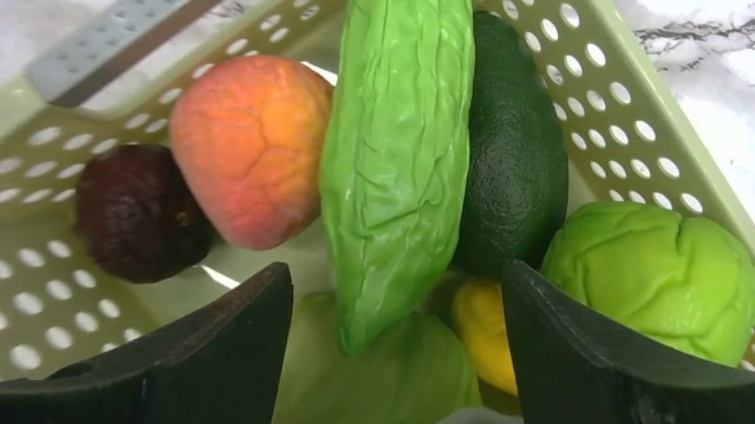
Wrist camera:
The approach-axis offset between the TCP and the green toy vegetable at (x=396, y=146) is 2.0 cm.
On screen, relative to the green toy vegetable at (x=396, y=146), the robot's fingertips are lower.
